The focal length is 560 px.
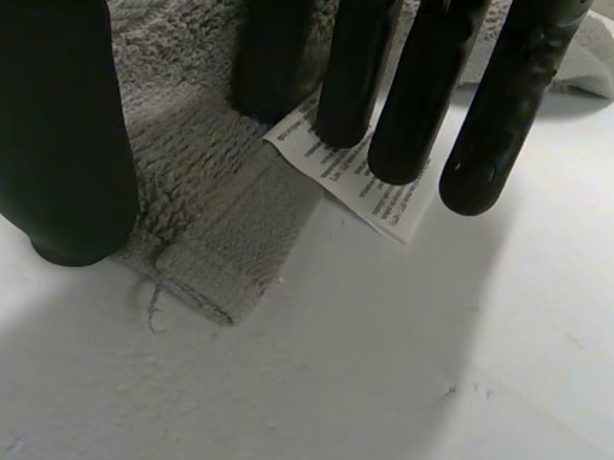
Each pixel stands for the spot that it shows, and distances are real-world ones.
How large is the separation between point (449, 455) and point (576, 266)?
0.080 metres

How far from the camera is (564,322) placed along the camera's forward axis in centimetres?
13.7

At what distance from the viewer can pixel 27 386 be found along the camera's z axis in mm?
86

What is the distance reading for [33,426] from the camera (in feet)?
0.269

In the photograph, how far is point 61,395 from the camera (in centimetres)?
8.6

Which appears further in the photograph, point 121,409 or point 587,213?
point 587,213

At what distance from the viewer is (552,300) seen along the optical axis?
0.467 ft

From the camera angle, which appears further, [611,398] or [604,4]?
[604,4]

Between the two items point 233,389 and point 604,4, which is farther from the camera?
point 604,4

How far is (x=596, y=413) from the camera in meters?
0.119

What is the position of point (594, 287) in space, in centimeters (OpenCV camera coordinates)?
(7.7, 1.5, 15.2)

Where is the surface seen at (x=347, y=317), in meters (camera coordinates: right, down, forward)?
(0.008, 0.018, 0.116)

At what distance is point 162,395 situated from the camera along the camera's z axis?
0.301 feet

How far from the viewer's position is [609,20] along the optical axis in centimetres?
52.6

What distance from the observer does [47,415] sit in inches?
3.30

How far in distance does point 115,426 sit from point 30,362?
0.057 ft

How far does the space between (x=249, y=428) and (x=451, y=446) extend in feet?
0.123

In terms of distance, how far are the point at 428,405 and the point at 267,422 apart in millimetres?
32

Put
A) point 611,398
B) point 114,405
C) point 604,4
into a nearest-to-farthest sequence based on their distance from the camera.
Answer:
point 114,405
point 611,398
point 604,4

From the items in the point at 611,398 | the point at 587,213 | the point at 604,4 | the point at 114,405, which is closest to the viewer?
the point at 114,405

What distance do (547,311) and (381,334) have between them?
4.9 centimetres

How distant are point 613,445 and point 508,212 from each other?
7.0cm

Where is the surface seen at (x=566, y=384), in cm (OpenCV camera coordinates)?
(5.6, 3.3, 12.3)
